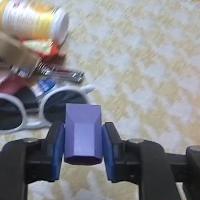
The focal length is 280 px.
Question: Could you figure out which of the small purple block at pixel (83, 133) and point (112, 33) is farther away?
Answer: Point (112, 33).

Question: Distance, point (175, 28) to the small purple block at pixel (83, 133)?
Answer: 31.1cm.

Question: Tell me if point (37, 18) is beyond 14cm from the camera. Yes or no?
Answer: Yes.

Question: What's the depth to point (177, 80)?
Answer: 33.0cm.

Question: What's the spatial distance between point (112, 33) and point (121, 64)?
Answer: 5.7cm.

Question: what is distance of point (68, 150) to the camera
Answer: 12.1cm.

Question: Given point (121, 64) and point (61, 103), return the one closer to the camera.
Answer: Point (61, 103).

Question: What is the distance between point (177, 80) and point (37, 18), measured point to point?
Answer: 18.1cm.

